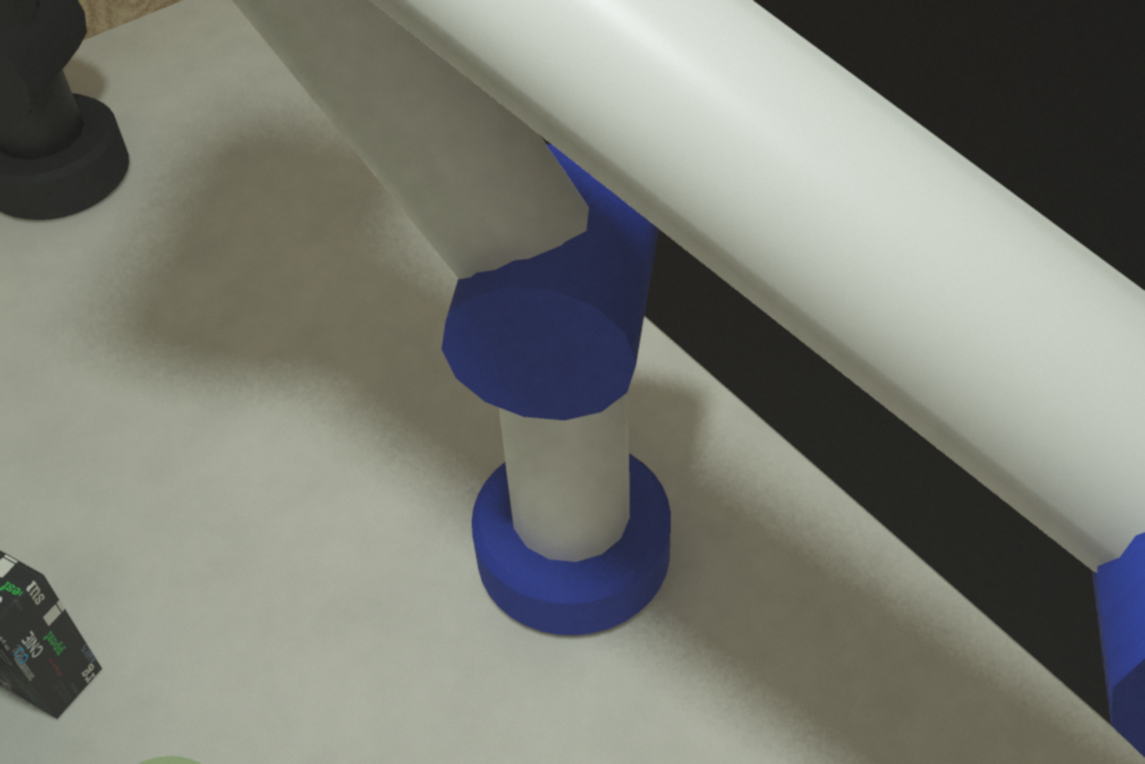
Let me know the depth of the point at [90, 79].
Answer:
Roughly 89.7 cm from the viewpoint.
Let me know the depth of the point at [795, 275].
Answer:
Roughly 27.8 cm from the viewpoint.
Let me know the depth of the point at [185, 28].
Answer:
Roughly 93.3 cm from the viewpoint.
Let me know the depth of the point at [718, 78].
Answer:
Roughly 27.7 cm from the viewpoint.
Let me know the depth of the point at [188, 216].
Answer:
Roughly 79.9 cm from the viewpoint.
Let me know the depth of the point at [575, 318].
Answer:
Roughly 44.6 cm from the viewpoint.
